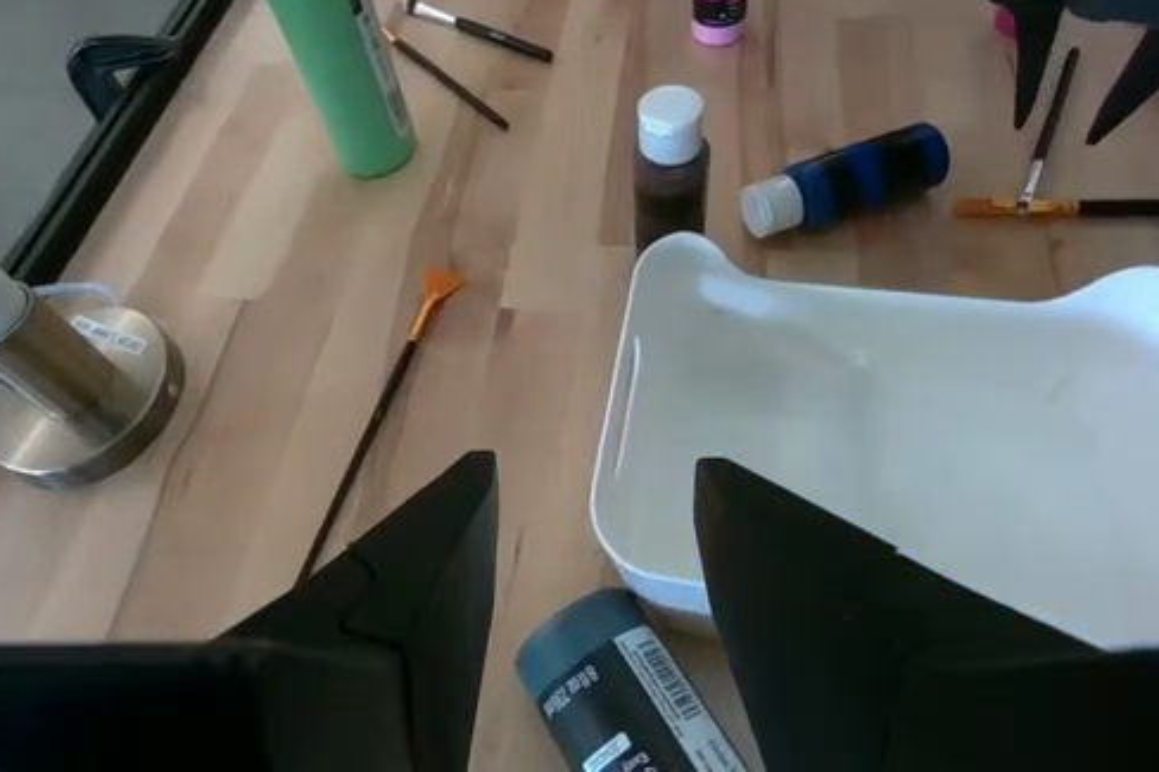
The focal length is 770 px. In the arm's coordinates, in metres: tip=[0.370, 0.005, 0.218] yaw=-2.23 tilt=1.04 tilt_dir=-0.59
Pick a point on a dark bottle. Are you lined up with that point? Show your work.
Dark bottle: at (594, 682)
Where the gripper would land if lowered vertically: (624, 748)
Gap right in the picture: about -0.008 m
Gap up in the picture: about 0.018 m
Picture right, in the arm's axes = (cos(yaw), sin(yaw)) = (cos(-2.23), sin(-2.23)) = (-0.612, -0.790)
Picture up, in the arm's axes = (-sin(yaw), cos(yaw)) = (0.790, -0.612)
Move = gap right * picture right + gap up * picture up = -0.008 * (-0.612, -0.790) + 0.018 * (0.790, -0.612) = (0.019, -0.005) m
Target = tip + move = (0.370, 0.005) + (0.019, -0.005) = (0.389, 0.000) m
Length of the move = sqrt(0.019^2 + (-0.005)^2) = 0.01965 m
Lined up (within 0.02 m)? 0.01965 < 0.02, so yes
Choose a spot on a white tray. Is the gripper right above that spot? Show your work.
White tray: at (901, 305)
Where the gripper would land if lowered vertically: (624, 748)
Gap right in the picture: about 0.119 m
Gap up in the picture: about 0.148 m
Picture right, in the arm's axes = (cos(yaw), sin(yaw)) = (cos(-2.23), sin(-2.23)) = (-0.612, -0.790)
Picture up, in the arm's axes = (-sin(yaw), cos(yaw)) = (0.790, -0.612)
Move = gap right * picture right + gap up * picture up = 0.119 * (-0.612, -0.790) + 0.148 * (0.790, -0.612) = (0.044, -0.185) m
Target = tip + move = (0.370, 0.005) + (0.044, -0.185) = (0.414, -0.180) m
Length of the move = sqrt(0.044^2 + (-0.185)^2) = 0.190 m
Lined up (within 0.02 m)? 0.190 >= 0.02, so no
